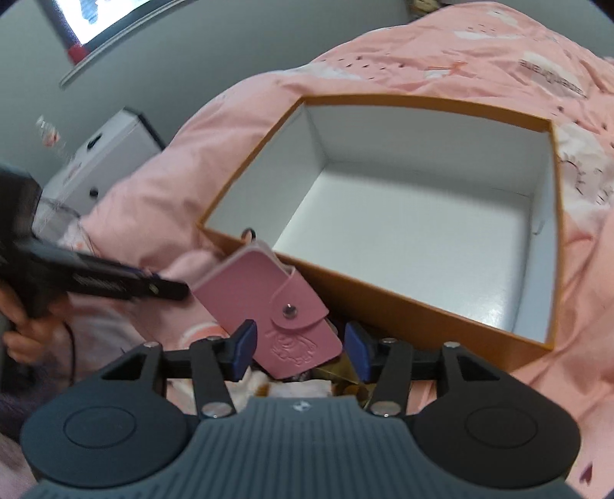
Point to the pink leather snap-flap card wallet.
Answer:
(269, 307)

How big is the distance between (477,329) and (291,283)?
0.12 m

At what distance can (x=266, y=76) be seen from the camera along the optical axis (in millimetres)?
449

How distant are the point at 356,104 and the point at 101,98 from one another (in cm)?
125.1

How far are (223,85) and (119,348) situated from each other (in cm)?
137.8

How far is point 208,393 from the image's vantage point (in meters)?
0.06

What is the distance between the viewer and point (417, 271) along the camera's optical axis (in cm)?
28.0

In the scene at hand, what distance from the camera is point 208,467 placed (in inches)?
1.52

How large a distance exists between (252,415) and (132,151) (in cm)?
84.1

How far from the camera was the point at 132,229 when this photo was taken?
0.29 metres

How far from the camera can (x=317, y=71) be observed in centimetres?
52.1

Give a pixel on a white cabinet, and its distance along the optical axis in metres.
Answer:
[111,154], 0.629 metres

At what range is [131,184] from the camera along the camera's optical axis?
0.34 meters

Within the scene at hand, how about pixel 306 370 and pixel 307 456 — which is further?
pixel 306 370

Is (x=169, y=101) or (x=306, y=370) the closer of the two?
(x=306, y=370)

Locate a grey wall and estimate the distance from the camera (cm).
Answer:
[192,46], 100.4 cm

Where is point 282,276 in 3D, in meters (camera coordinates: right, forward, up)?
(-0.013, 0.185, -0.011)

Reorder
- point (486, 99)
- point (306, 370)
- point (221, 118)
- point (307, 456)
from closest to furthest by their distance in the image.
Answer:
point (307, 456)
point (306, 370)
point (486, 99)
point (221, 118)

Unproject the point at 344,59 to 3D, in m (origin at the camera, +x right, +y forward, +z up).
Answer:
(0.096, 0.559, 0.473)

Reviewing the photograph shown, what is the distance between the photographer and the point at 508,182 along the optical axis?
0.878 feet
